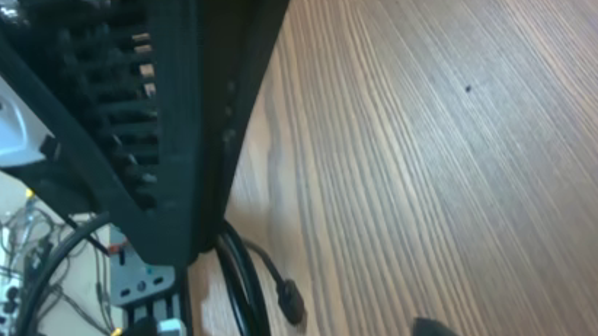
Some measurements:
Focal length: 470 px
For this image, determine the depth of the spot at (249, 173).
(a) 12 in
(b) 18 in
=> (b)
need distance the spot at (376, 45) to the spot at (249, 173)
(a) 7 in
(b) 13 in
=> (a)
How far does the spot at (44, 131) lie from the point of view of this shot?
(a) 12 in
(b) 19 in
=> (a)
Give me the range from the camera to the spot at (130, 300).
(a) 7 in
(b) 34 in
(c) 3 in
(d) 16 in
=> (d)
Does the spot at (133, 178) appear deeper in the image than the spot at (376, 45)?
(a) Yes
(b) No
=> (b)
